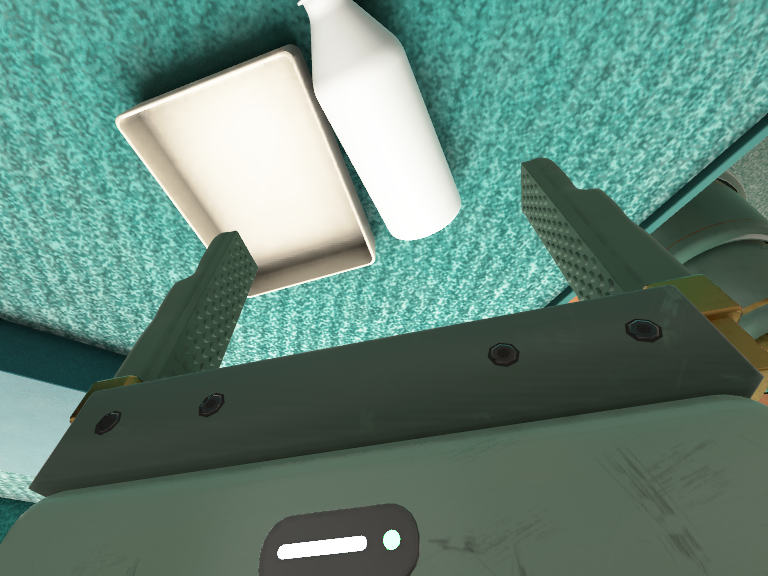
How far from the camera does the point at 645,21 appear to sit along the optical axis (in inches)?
10.55

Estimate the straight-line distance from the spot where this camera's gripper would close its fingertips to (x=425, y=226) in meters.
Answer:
0.149

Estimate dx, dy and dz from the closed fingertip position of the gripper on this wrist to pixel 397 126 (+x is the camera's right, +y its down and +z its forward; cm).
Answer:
(1.1, -7.9, 9.8)

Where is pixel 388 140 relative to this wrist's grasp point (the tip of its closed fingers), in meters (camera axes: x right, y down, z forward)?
(0.005, -0.071, 0.101)

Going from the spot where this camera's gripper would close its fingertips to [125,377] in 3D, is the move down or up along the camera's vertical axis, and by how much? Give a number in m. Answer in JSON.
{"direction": "down", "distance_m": 0.049}

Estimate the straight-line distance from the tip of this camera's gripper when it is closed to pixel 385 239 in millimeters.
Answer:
228

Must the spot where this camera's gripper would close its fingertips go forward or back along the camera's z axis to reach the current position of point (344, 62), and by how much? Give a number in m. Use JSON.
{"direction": "forward", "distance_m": 0.076}

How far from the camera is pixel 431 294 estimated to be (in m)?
0.425

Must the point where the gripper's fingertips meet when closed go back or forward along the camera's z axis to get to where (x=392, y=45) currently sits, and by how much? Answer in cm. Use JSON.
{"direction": "forward", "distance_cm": 8.2}

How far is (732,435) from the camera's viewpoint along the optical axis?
4.3 cm

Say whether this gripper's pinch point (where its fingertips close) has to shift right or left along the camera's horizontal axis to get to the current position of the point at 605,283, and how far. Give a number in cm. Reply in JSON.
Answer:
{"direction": "right", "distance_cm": 5.3}

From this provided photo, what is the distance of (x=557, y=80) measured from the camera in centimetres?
29.1

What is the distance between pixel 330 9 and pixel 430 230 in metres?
0.155

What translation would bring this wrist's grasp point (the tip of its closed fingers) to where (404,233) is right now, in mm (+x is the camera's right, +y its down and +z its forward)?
(19, -16, 153)

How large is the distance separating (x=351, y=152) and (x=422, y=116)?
55 mm

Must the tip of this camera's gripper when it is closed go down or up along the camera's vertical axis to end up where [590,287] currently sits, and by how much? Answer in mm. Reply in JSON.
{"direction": "down", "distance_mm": 27}

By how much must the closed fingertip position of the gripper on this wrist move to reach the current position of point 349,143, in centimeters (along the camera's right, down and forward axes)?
(-2.1, -7.3, 11.2)

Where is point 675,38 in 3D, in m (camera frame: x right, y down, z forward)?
(0.212, -0.181, 0.275)

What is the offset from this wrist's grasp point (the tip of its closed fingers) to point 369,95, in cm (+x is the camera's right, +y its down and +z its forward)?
(-0.7, -9.2, 8.4)
